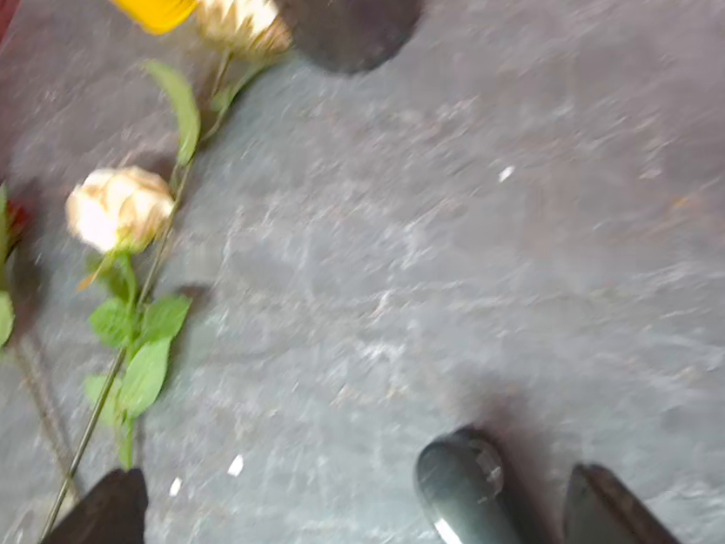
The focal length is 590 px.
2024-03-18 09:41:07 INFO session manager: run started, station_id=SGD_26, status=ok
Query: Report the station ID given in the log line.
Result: The station ID is SGD_26.
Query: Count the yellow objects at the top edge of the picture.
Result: Just one
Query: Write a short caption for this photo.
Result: Pale flowers with green leaves rest on a mottled grey surface.
Query: Distance, the point seen at [479, 527] to the spot at [35, 6]? Give it in m. Round it.
Result: Roughly 0.75 m.
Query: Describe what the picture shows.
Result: A blurry view from above shows cream-coloured flowers on stems at the left of a grey, streaked surface, with a rounded dark object near the bottom, another dark object and a bit of yellow at the top, and dark gripper tips at the lower edge.
